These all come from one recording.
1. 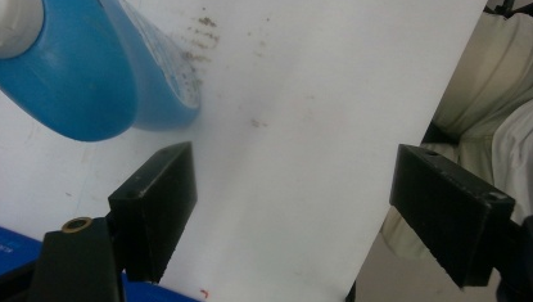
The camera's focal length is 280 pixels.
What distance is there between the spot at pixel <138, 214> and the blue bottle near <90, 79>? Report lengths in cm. 7.0
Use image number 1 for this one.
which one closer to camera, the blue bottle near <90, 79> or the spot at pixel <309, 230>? blue bottle near <90, 79>
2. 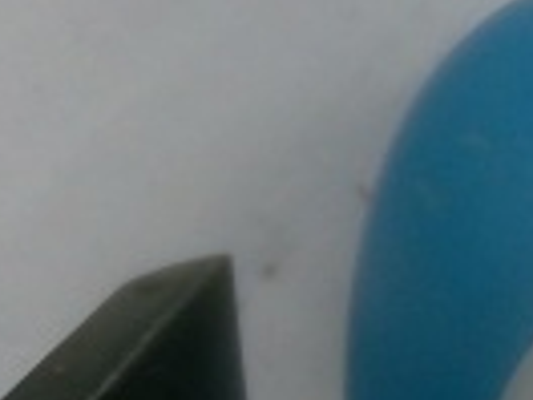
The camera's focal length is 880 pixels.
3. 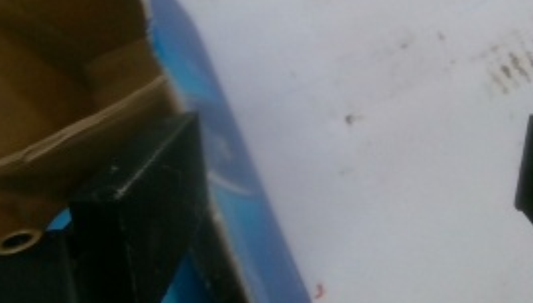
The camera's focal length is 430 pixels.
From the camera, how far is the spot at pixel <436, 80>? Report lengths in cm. 33.4
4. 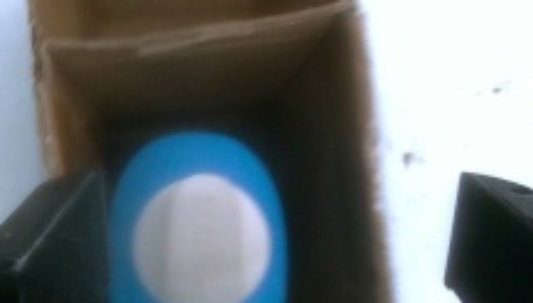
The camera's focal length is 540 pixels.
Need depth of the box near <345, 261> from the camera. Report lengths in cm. 18.8
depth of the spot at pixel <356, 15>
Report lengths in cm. 17.2
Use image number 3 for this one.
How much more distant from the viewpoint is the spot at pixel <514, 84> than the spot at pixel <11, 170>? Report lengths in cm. 12.3
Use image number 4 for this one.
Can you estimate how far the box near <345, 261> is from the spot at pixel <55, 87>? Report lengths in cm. 11.2
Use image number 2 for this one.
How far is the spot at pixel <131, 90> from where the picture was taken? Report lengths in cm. 23.4
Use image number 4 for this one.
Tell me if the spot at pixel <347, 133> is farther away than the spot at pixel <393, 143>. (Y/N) N.
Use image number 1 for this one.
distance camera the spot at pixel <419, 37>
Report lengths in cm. 26.6
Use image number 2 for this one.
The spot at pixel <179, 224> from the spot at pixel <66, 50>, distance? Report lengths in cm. 5.0
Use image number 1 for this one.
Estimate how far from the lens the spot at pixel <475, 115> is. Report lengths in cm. 39.9
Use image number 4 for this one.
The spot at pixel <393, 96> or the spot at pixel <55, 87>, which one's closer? spot at pixel <55, 87>
